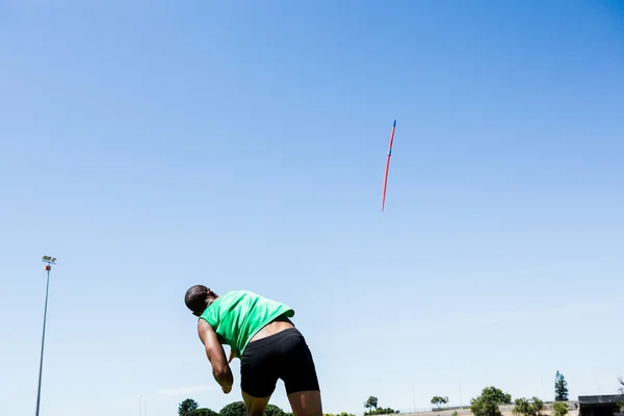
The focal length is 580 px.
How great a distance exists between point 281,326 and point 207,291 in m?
0.84

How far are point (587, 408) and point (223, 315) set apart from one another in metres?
82.8

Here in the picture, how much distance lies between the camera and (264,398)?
4523mm

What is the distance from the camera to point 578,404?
76.1 meters

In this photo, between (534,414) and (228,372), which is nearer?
(228,372)

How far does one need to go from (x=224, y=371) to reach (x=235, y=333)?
404 mm

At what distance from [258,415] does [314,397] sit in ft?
2.43

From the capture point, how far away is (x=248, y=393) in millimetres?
4465

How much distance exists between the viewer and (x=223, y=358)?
4281 mm

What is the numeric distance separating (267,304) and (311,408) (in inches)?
34.8

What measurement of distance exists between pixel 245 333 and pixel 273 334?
0.85 feet

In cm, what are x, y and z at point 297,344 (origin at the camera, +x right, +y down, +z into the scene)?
(-10, 100, 424)

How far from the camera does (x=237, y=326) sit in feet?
14.9

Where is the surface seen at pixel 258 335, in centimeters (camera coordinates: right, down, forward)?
(-41, 97, 438)

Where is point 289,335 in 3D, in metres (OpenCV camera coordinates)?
(-0.17, 0.95, 4.29)

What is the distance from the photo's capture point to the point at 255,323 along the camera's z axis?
4.46m

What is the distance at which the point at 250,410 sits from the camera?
15.2 ft

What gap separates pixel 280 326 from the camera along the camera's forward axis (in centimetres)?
443

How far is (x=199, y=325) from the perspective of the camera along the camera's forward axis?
461 cm
